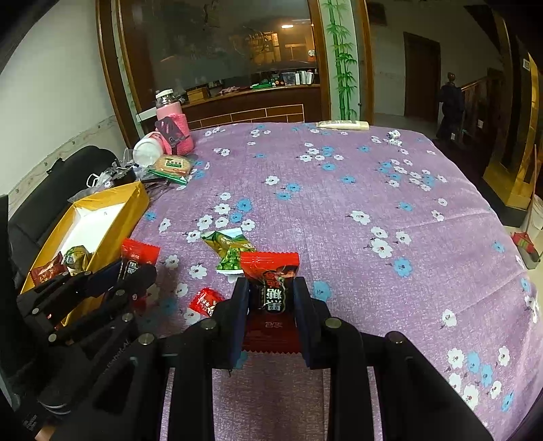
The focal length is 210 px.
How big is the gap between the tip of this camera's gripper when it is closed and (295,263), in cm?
2.1

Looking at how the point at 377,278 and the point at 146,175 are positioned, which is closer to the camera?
the point at 377,278

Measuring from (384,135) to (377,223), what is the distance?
0.34 metres

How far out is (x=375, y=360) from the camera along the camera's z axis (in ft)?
0.20

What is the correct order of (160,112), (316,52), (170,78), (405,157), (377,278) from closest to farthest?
(377,278) < (405,157) < (160,112) < (316,52) < (170,78)

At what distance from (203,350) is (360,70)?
1.36 meters

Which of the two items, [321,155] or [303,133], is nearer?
[321,155]

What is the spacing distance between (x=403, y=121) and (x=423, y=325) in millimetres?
4182

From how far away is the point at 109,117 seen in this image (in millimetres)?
1201

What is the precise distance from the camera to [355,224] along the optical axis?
0.759 ft

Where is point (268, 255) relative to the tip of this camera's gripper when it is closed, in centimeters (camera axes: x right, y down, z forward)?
(-0.3, -1.9, 0.5)

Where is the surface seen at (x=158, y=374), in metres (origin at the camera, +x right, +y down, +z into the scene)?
(-0.041, 0.053, 0.053)

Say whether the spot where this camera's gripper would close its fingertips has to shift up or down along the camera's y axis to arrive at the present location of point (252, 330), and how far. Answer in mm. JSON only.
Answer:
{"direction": "down", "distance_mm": 20}

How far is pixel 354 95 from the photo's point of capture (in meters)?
1.00

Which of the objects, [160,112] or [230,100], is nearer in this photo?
[160,112]

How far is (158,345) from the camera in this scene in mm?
65

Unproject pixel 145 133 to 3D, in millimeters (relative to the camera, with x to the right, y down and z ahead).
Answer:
(-922, -701, 1214)

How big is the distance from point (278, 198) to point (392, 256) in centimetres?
16.7

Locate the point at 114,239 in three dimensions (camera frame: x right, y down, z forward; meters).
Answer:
(-0.210, 0.014, 0.223)

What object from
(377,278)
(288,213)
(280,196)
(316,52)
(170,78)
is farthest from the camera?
(170,78)

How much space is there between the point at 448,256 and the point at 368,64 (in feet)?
3.64

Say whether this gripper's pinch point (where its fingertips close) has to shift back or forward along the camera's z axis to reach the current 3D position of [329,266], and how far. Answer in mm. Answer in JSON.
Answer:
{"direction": "forward", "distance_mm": 66}

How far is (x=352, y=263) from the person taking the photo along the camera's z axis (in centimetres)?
19.3

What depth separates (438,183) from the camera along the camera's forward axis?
266 millimetres

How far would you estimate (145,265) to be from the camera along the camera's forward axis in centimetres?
15.1

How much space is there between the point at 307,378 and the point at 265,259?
3.71 inches

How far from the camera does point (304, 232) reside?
0.23 metres
